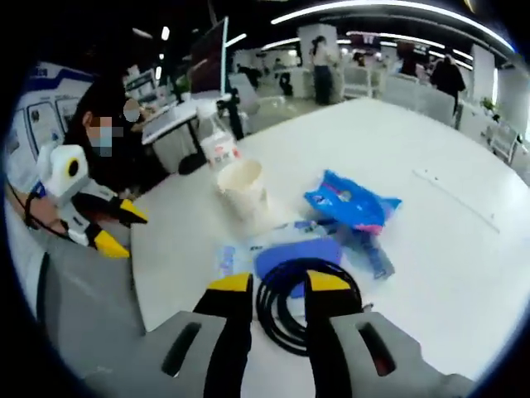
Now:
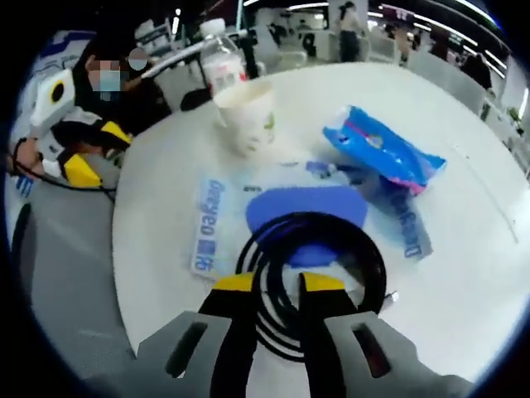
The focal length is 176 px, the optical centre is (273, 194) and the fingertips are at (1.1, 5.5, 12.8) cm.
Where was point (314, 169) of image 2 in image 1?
[300, 226]
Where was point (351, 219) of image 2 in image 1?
[331, 260]
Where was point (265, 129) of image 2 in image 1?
[260, 201]
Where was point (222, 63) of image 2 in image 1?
[218, 144]
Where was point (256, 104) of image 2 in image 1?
[252, 185]
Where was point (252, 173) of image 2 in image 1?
[254, 236]
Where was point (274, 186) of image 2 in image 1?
[272, 243]
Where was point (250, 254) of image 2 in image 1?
[262, 294]
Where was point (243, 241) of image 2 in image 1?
[255, 286]
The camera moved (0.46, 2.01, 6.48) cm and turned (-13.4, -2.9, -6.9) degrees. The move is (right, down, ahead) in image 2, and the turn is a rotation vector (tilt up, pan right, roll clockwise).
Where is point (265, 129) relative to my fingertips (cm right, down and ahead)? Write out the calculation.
Same point in image 1: (260, 201)
Lens distortion: too large to triangulate
Estimated depth ≈ 18.2 cm
Right of the camera ≈ -0.9 cm
Down from the camera ≈ -7.0 cm
Offset = (right, down, depth) - fingertips = (-0.9, -7.0, 18.2) - (1.1, 5.5, 12.8) = (-2.0, -12.5, 5.4) cm
Between the fingers? no
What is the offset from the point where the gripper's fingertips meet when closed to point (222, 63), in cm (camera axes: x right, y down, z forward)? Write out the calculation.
Same point in image 1: (218, 144)
Lens distortion: too large to triangulate
Estimated depth ≈ 17.1 cm
Right of the camera ≈ -6.5 cm
Down from the camera ≈ -16.6 cm
Offset = (right, down, depth) - fingertips = (-6.5, -16.6, 17.1) - (1.1, 5.5, 12.8) = (-7.6, -22.1, 4.3) cm
Between the fingers? no
